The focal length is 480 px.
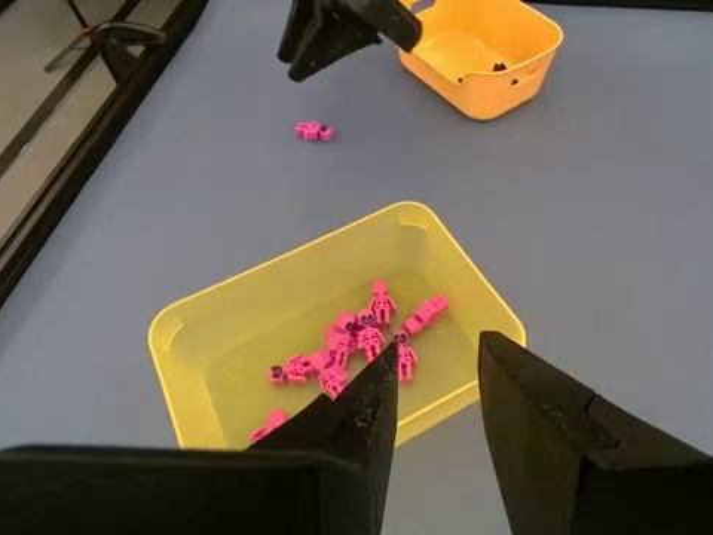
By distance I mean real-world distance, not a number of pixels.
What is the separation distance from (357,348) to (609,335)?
172 mm

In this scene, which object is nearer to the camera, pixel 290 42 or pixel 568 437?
pixel 568 437

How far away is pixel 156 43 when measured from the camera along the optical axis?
532 millimetres

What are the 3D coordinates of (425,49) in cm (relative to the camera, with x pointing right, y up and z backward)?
(7.3, 22.9, -50.4)

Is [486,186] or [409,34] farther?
[486,186]

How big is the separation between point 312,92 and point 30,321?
31.7cm

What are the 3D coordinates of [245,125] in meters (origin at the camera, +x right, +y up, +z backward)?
(-0.106, 0.136, -0.470)

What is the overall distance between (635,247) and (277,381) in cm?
28.0

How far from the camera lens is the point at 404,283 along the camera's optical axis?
1.155ft

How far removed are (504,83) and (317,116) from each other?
176mm

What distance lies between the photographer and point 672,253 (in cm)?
34.7

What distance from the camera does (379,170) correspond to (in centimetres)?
42.1

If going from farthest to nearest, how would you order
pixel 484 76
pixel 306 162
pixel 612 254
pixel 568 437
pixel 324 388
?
pixel 306 162 > pixel 484 76 > pixel 612 254 > pixel 324 388 > pixel 568 437

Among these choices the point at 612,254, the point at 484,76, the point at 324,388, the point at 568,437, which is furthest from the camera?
the point at 484,76

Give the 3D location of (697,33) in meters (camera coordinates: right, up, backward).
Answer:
(0.362, 0.248, -0.489)

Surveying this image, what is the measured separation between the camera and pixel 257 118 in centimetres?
47.4

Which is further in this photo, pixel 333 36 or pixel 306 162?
pixel 306 162

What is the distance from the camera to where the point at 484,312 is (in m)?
0.288

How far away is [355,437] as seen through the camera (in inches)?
2.41

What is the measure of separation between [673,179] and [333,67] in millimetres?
341

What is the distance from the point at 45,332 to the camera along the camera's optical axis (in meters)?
0.362

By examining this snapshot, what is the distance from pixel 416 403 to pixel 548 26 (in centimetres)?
35.1

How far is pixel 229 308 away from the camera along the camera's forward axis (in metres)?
0.308
